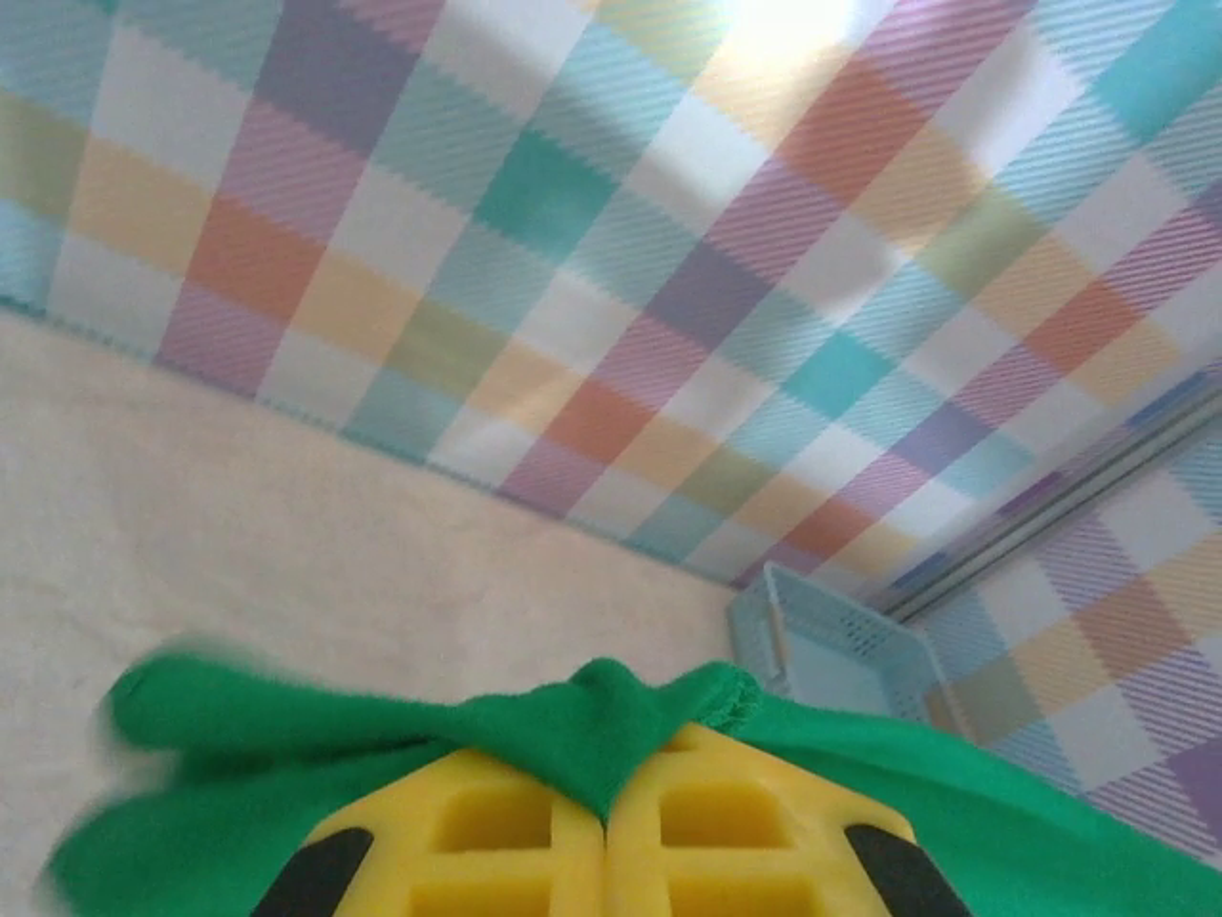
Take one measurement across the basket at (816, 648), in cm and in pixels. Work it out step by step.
True span ≈ 31.2 cm
Opposite edges: (730, 607), (952, 713)
Apparent span = √((952 - 730)² + (713 - 607)²) = 246 px
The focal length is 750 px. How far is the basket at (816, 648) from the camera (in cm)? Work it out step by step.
Distance = focal length · true span / apparent span = 750 · 31.2 / 246 = 95.1 cm
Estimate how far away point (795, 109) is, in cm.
57.0
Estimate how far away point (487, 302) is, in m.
0.66
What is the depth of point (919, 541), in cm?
96.7
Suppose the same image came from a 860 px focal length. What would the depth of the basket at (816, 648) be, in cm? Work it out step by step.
Distance = focal length · true span / apparent span = 860 · 31.2 / 246 = 109.1 cm
